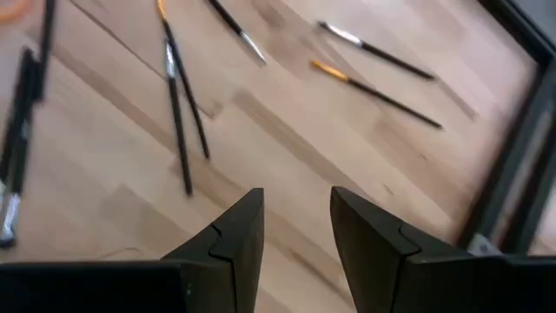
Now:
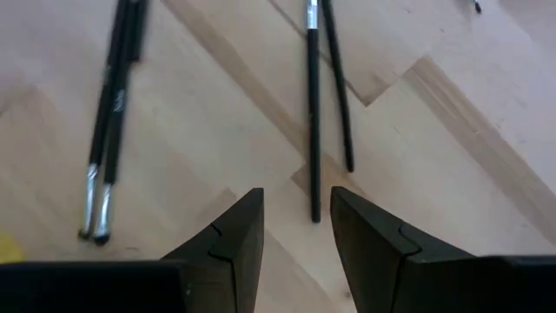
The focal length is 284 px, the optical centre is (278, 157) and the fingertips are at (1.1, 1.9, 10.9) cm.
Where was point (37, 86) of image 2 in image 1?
out of view
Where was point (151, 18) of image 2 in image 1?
[50, 71]
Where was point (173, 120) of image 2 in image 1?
[72, 140]
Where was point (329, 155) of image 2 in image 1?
[192, 151]
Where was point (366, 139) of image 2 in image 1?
[216, 139]
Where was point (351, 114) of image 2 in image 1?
[203, 124]
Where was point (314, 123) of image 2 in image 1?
[180, 131]
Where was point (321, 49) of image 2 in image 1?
[178, 87]
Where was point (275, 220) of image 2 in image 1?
[159, 199]
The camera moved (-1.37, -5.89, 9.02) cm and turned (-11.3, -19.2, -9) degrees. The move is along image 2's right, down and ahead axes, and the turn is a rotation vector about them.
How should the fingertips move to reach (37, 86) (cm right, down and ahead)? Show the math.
In image 1: out of view, so can't triangulate
Depth by eye ~ 16.6 cm
Right of the camera = (x - centre x) * depth / focal length = (37 - 278) * 16.6 / 284 = -14.1 cm
Down from the camera = (y - centre y) * depth / focal length = (86 - 157) * 16.6 / 284 = -4.2 cm
Offset = (right, down, depth) - fingertips = (-14.1, -4.2, 16.6) - (1.1, 1.9, 10.9) = (-15.2, -6.1, 5.7) cm
Would closing now pinch that exact spot? no
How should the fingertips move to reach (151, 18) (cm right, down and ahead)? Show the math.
In image 1: (50, 71)
Lens distortion: small, but the point shifts too little to triangulate reliably
Depth by eye ~ 16.0 cm
Right of the camera = (x - centre x) * depth / focal length = (151 - 278) * 16.0 / 284 = -7.2 cm
Down from the camera = (y - centre y) * depth / focal length = (18 - 157) * 16.0 / 284 = -7.8 cm
Offset = (right, down, depth) - fingertips = (-7.2, -7.8, 16.0) - (1.1, 1.9, 10.9) = (-8.3, -9.7, 5.1) cm
Would closing now pinch that exact spot? no
